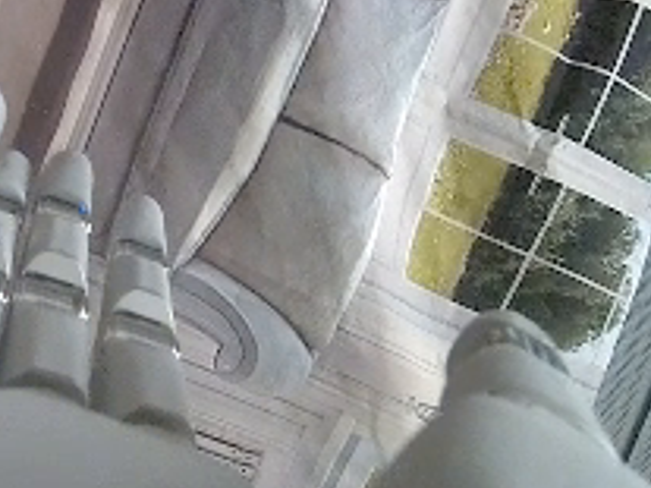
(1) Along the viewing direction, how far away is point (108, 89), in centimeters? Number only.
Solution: 65.9
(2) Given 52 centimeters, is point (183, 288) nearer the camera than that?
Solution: No.
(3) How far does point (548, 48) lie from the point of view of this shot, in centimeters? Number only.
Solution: 85.5
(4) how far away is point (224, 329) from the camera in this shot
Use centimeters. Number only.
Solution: 74.2
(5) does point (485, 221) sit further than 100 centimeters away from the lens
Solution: No.
